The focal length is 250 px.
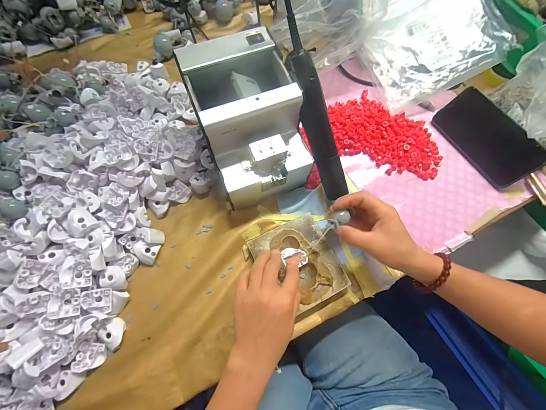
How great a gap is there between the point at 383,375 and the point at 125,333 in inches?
14.93

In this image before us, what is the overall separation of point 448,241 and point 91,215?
1.721ft

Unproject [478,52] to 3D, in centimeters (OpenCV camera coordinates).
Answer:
(37.7, -28.0, 46.8)

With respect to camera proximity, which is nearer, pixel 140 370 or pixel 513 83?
pixel 140 370

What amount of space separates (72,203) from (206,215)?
0.585 ft

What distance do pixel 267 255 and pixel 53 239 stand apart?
0.895 ft

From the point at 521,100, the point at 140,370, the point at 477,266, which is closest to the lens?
the point at 140,370

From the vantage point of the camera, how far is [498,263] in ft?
2.428

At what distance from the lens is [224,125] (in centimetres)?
29.5

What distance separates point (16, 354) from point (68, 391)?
76 mm

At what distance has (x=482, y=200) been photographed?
1.390 feet

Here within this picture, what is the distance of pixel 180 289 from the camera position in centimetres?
36.1

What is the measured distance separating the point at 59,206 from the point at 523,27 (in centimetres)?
81.3

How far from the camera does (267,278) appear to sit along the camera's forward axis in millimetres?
297

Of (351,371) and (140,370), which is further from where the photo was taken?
(351,371)

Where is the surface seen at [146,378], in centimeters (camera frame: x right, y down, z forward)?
(-15.8, 21.7, 31.9)

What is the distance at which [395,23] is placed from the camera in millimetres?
492

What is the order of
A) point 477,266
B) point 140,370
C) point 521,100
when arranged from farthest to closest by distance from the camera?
point 477,266 > point 521,100 > point 140,370

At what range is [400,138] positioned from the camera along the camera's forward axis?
17.42 inches

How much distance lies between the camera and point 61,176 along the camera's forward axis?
0.351 metres

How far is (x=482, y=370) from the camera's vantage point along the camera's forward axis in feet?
2.276

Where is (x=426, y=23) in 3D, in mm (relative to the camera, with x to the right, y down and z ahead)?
(294, -347, 488)

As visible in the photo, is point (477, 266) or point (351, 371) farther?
point (477, 266)
